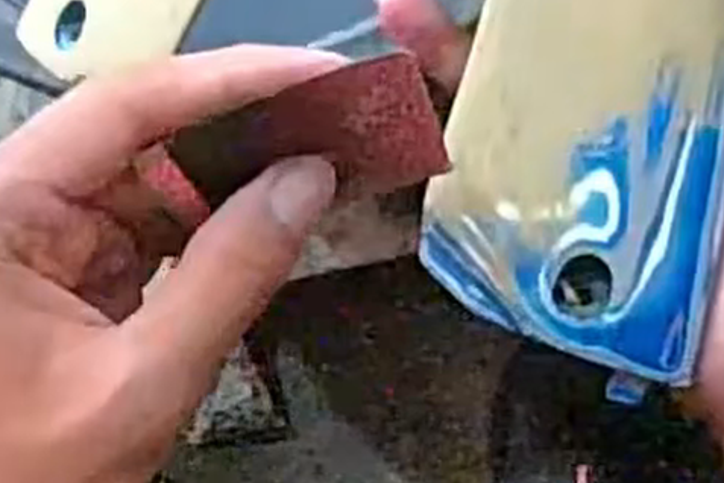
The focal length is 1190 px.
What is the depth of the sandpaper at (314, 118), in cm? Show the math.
Endpoints: (150, 185), (436, 106)
Real size ≈ 6.1 cm
Size in the image = √((436 − 150)² + (185 − 106)²) = 297 px
Depth = focal length × real size / size in the image = 1190 × 6.1 / 297 = 24.4 cm
